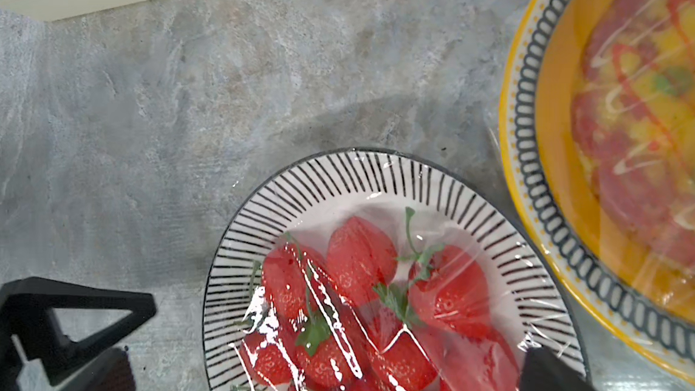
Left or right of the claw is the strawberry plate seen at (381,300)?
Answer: For alignment with the strawberry plate seen at (381,300), the direction of travel is right.
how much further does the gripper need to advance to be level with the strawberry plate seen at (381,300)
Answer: The forward distance from the fingertips along the tool axis to the strawberry plate seen at (381,300) is 9.5 cm.
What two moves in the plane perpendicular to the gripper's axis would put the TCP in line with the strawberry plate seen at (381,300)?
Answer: To center the strawberry plate seen at (381,300) on the tool axis, the gripper moves 2.3 cm to the right and 8.1 cm down.
